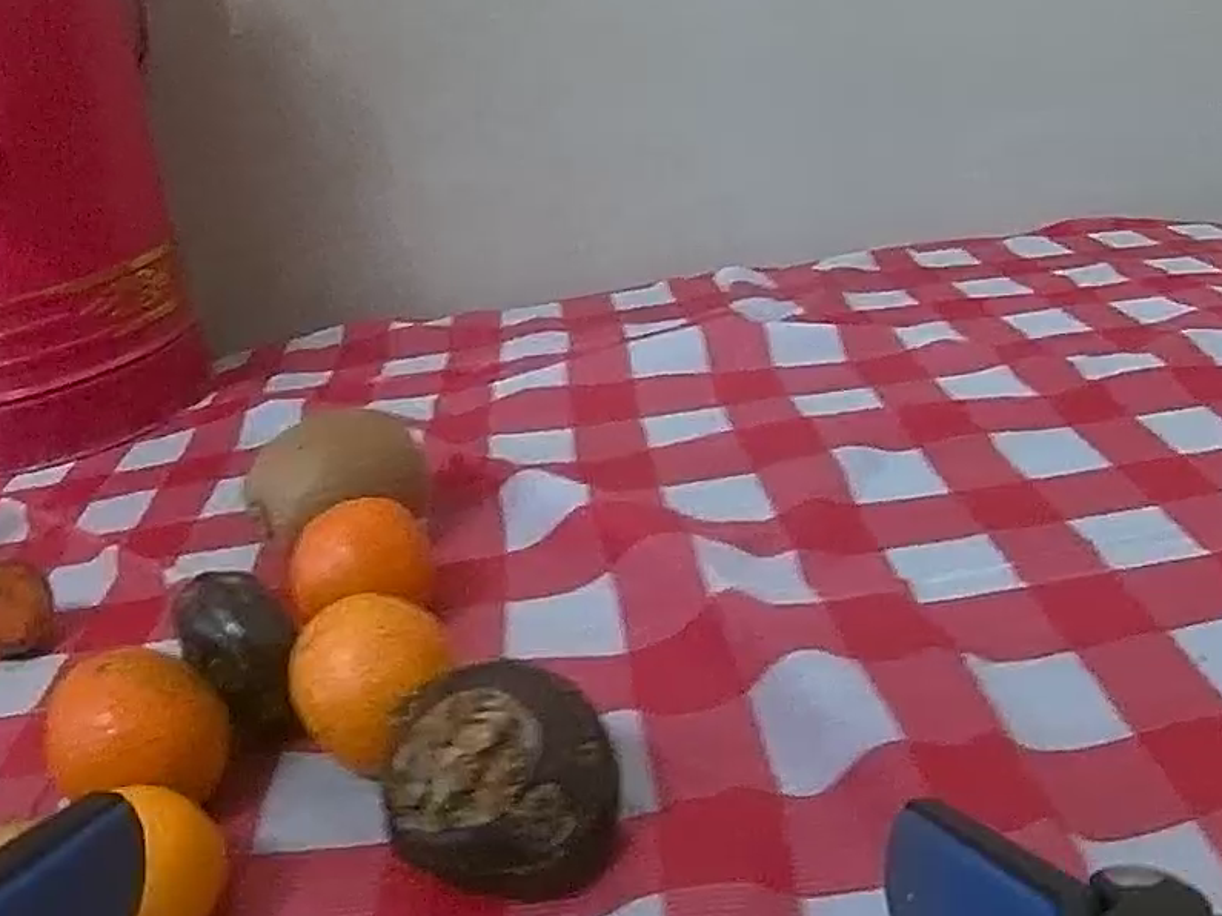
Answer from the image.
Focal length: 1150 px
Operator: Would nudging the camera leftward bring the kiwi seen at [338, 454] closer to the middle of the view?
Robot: yes
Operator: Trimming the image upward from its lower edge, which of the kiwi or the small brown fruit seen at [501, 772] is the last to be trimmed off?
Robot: the kiwi
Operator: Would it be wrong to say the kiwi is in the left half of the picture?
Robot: no
